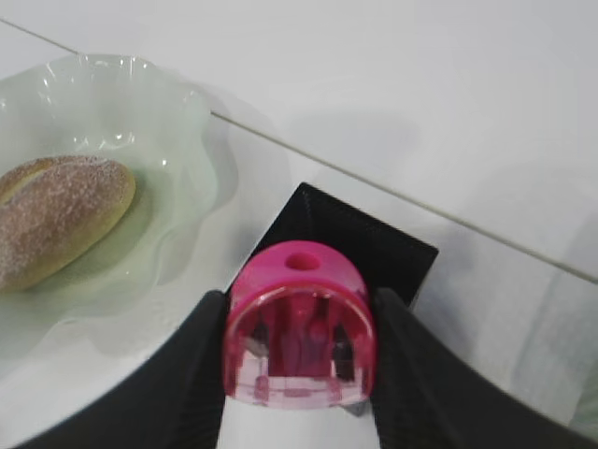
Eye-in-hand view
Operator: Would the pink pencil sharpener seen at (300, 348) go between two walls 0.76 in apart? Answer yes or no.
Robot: no
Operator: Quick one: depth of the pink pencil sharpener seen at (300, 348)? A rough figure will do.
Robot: Roughly 4 in.
